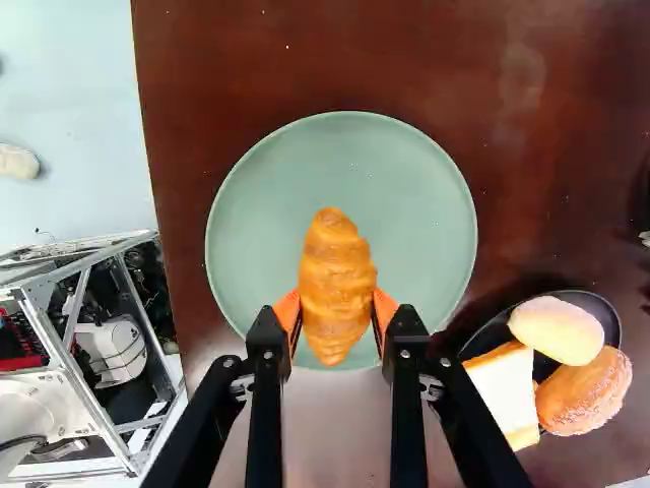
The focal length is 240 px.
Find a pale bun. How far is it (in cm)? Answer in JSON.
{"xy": [559, 328], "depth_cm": 23.8}
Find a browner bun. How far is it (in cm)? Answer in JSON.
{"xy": [586, 391], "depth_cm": 27.0}
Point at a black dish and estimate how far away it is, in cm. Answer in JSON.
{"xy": [605, 307], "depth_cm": 29.1}
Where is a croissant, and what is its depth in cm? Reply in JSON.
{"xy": [337, 280], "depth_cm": 15.6}
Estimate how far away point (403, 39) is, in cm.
18.7
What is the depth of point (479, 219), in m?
0.247
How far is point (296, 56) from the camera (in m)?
0.183
